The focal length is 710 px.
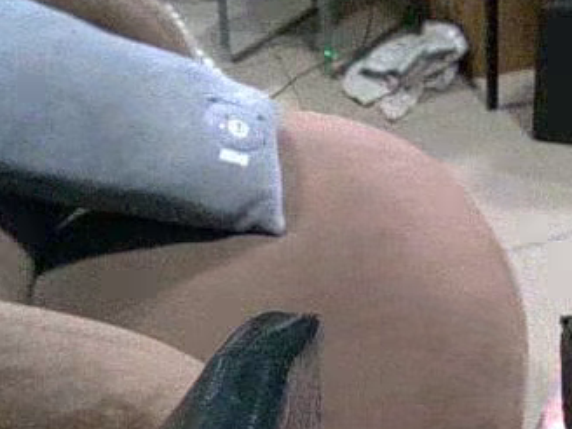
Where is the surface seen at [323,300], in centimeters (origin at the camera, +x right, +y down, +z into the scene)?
(3.5, 7.9, 64.8)

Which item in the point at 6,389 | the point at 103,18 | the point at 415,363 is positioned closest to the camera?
the point at 6,389

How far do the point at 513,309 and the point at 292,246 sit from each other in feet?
0.746

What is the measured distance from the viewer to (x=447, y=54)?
1.685m

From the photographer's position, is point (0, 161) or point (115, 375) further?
point (0, 161)

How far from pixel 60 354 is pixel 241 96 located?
48.4 centimetres

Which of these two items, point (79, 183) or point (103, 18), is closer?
point (79, 183)

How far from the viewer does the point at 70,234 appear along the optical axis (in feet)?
2.682

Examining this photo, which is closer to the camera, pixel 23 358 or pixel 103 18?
pixel 23 358

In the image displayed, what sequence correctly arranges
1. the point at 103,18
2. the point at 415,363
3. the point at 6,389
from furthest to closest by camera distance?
the point at 103,18 → the point at 415,363 → the point at 6,389

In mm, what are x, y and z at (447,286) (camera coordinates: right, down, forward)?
(150, 67, 642)

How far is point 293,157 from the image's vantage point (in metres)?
0.858

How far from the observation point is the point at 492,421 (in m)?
0.551

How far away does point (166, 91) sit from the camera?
2.486 feet

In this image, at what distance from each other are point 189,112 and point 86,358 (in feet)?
1.359

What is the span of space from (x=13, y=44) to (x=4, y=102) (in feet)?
0.214

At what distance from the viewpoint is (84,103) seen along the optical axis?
0.720 metres

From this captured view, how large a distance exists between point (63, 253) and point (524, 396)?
0.506 metres

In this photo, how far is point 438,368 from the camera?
0.575 metres

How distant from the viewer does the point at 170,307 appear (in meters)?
0.696

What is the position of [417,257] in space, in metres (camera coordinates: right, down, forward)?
(0.128, 0.041, 0.677)

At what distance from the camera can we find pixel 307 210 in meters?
0.762

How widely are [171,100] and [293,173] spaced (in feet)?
0.523
